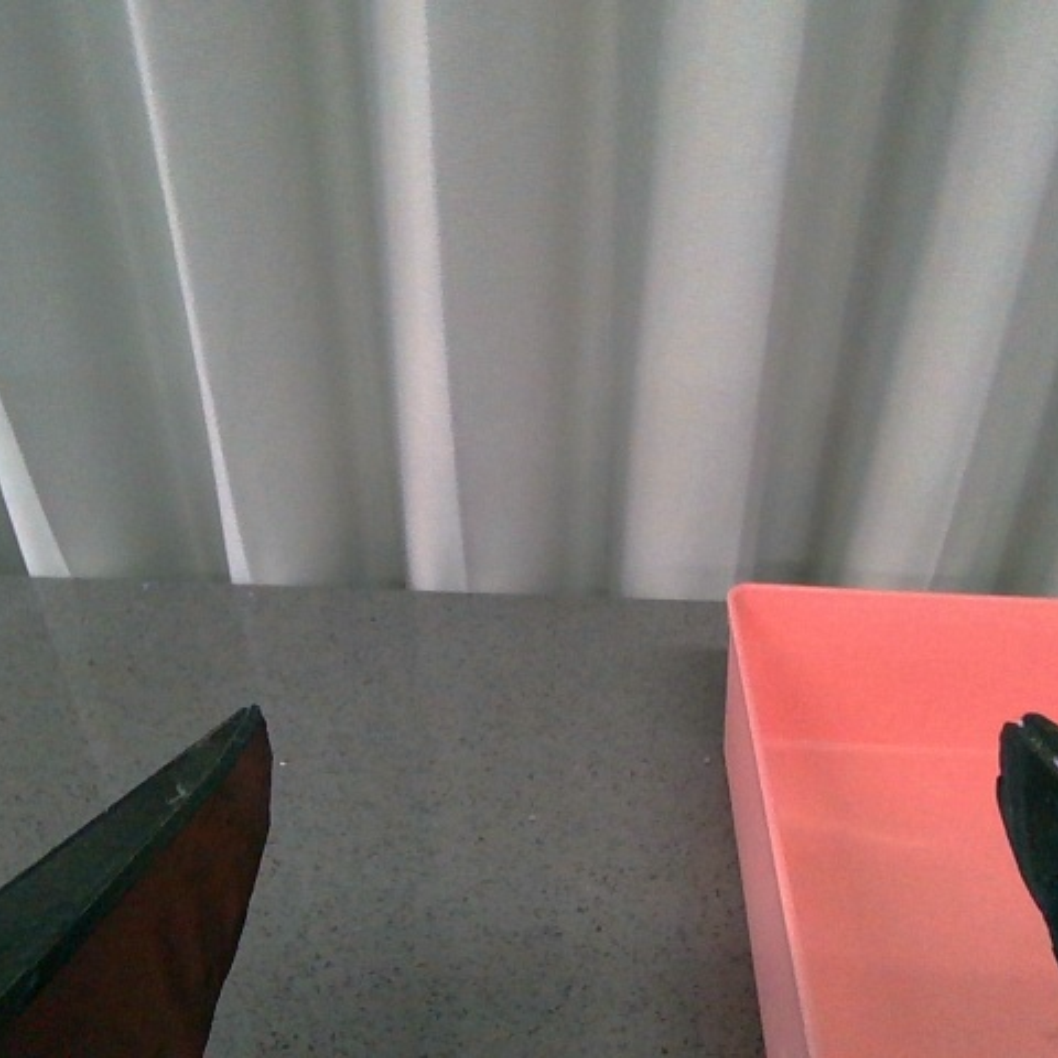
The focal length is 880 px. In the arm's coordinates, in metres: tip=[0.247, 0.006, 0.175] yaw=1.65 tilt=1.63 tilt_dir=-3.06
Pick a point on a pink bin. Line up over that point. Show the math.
Pink bin: pixel (902, 942)
Spot straight below the gripper: below the image
Offset right in the image ≈ 0.152 m
Offset up in the image ≈ 0.201 m
Image right, in the arm's axes = (cos(yaw), sin(yaw)) = (cos(1.65), sin(1.65)) = (-0.079, 0.997)
Image up, in the arm's axes = (-sin(yaw), cos(yaw)) = (-0.997, -0.079)
Move = offset right * image right + offset up * image up = 0.152 * (-0.079, 0.997) + 0.201 * (-0.997, -0.079) = (-0.212, 0.136) m
Target = tip + move = (0.247, 0.006) + (-0.212, 0.136) = (0.035, 0.142) m
Distance to move = sqrt((-0.212)^2 + 0.136^2) = 0.252 m
Lined up before the move (within 0.02 m)? 0.252 >= 0.02, so no
